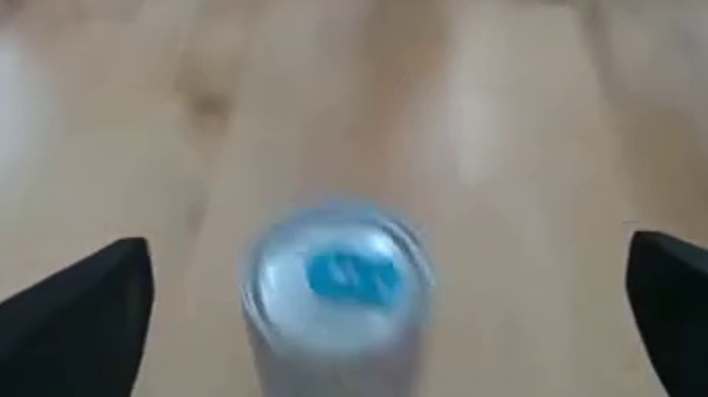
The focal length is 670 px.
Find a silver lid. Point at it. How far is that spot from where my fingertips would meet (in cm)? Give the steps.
Where the fingertips would meet: pixel (393, 281), depth ≈ 10.9 cm
Silver lid: pixel (338, 285), depth ≈ 17.6 cm
Forward = object depth - fingertip depth = 17.6 - 10.9 = 6.7 cm
Right of the fingertips ≈ -0.8 cm
Down from the fingertips ≈ 1.2 cm
Distance = √(forward² + right² + down²) = √(6.7² + (-0.8)² + 1.2²) = 6.9 cm
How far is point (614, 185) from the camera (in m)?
0.380
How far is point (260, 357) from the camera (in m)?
0.185
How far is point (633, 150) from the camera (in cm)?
39.9
